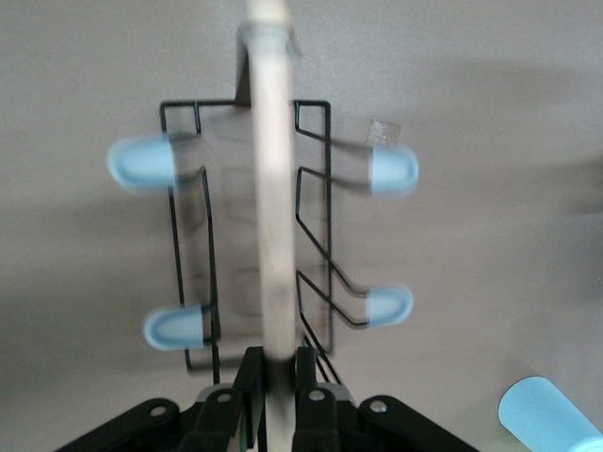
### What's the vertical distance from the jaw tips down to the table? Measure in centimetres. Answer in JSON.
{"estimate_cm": 17.0}

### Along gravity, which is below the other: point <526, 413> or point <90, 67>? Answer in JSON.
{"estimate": "point <90, 67>"}

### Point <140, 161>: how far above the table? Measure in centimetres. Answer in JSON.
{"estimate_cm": 16.0}

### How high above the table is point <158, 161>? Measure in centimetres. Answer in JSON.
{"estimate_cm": 16.0}

